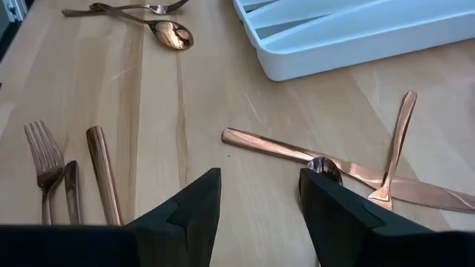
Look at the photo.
the knife at [414, 192] distance along gripper axis - 6.8 centimetres
the knife at [414, 192] lateral position vs fingertips - 13.0 centimetres to the right
lateral gap to the spoon at [172, 33] - 9.8 centimetres to the left
the fork at [48, 159] lateral offset from jaws - 18.9 centimetres to the left
